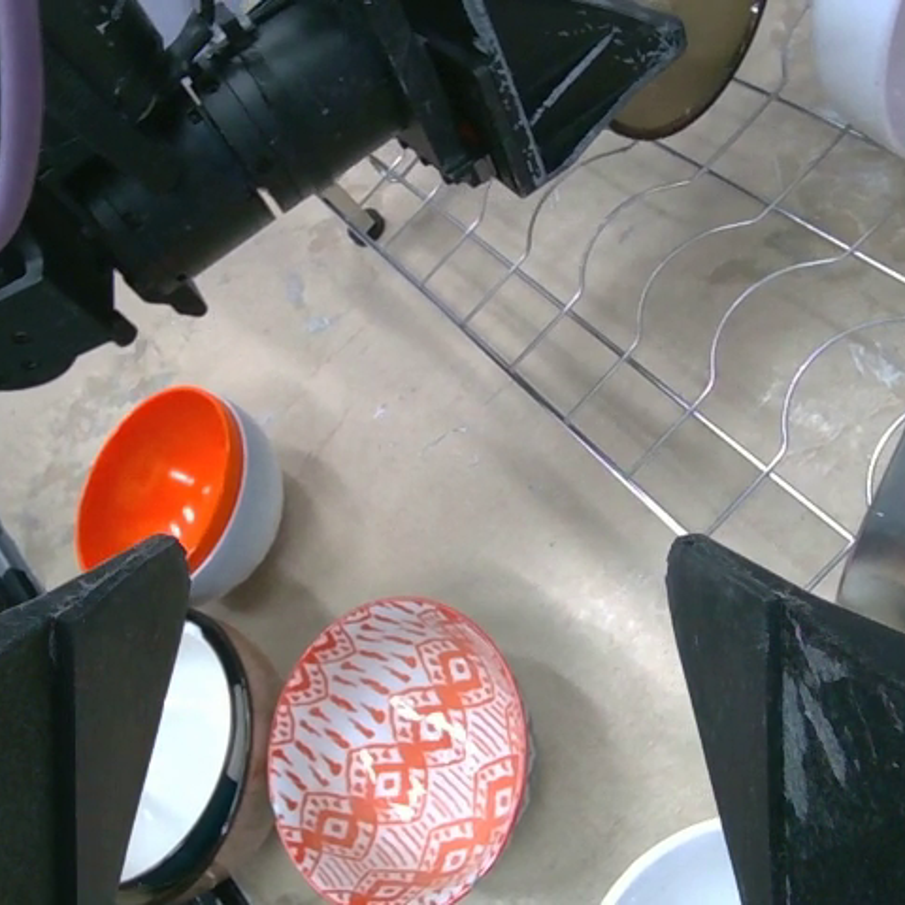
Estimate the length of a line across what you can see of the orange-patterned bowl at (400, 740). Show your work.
Actual span ≈ 10.6 cm
Opposite edges: (270, 752), (528, 752)
Span in pixels = 528 - 270 = 258 px
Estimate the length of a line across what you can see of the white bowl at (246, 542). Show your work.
Actual span ≈ 8.5 cm
Opposite edges: (226, 593), (260, 427)
Span in pixels = sqrt((260 - 226)^2 + (593 - 427)^2) = 169 px
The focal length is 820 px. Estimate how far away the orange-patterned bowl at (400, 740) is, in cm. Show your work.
Depth = focal length * actual span / span in pixels = 820 * 10.6 / 258 = 33.7 cm
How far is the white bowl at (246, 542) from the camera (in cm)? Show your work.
Depth = focal length * actual span / span in pixels = 820 * 8.5 / 169 = 41.2 cm
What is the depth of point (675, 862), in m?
0.228
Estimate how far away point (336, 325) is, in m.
0.490
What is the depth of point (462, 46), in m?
0.246
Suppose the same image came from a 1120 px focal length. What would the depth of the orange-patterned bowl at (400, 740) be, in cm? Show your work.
Depth = focal length * actual span / span in pixels = 1120 * 10.6 / 258 = 46.0 cm
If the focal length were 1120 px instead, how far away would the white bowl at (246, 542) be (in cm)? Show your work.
Depth = focal length * actual span / span in pixels = 1120 * 8.5 / 169 = 56.3 cm
